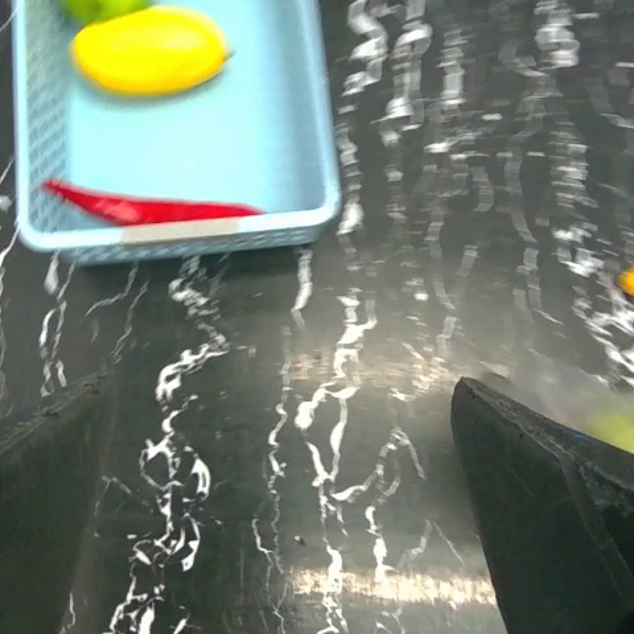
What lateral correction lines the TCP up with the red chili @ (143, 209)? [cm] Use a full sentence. The side offset from the fingertips to the red chili @ (143, 209) works out to 10.7 cm left.
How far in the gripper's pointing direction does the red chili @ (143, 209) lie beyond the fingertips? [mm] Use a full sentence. Along the gripper's pointing direction, the red chili @ (143, 209) lies ahead of the fingertips by 257 mm.
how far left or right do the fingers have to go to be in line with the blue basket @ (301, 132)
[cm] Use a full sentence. Lining my fingers up with the blue basket @ (301, 132) takes a sideways move of 1.2 cm right.
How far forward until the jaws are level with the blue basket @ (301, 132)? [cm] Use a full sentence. The remaining forward travel before the fingers are even with the blue basket @ (301, 132) is 32.5 cm.
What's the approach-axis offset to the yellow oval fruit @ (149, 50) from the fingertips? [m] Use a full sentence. Measured along the approach axis, the fingertips are short of the yellow oval fruit @ (149, 50) by 0.358 m.
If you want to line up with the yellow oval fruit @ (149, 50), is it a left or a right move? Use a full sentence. The side of the gripper that the yellow oval fruit @ (149, 50) is on is the left.
